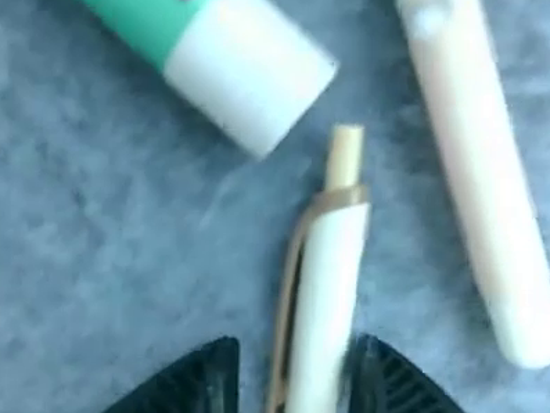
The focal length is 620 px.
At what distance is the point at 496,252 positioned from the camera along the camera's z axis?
113 mm

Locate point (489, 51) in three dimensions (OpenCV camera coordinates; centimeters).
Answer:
(3.7, -2.7, 10.9)

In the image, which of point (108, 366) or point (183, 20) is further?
point (108, 366)

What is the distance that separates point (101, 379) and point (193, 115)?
5.6 centimetres

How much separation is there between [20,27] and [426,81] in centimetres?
7.4

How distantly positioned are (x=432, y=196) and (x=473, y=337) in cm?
3.0

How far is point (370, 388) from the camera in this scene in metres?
0.108

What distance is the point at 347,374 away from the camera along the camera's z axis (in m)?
0.124

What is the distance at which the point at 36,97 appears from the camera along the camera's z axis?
11.9 centimetres

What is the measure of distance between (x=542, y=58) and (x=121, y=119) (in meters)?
0.078

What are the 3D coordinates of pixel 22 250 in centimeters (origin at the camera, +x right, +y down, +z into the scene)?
(-4.9, 0.9, 12.3)

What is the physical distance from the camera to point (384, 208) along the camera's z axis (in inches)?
4.69

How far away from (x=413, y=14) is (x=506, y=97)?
0.079 feet

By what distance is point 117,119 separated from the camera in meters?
0.119

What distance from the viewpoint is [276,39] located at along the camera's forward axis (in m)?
0.099

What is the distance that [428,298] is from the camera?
12.1cm

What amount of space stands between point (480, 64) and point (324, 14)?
1.14 inches

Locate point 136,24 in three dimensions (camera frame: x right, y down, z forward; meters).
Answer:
(-0.021, -0.028, 0.099)

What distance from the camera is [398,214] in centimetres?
11.9
